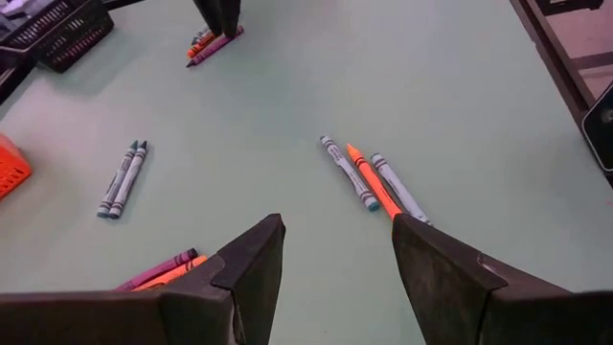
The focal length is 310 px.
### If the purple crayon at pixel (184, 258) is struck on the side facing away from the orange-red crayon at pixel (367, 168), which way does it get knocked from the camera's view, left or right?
right

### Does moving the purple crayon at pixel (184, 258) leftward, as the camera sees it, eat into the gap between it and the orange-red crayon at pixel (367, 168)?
no

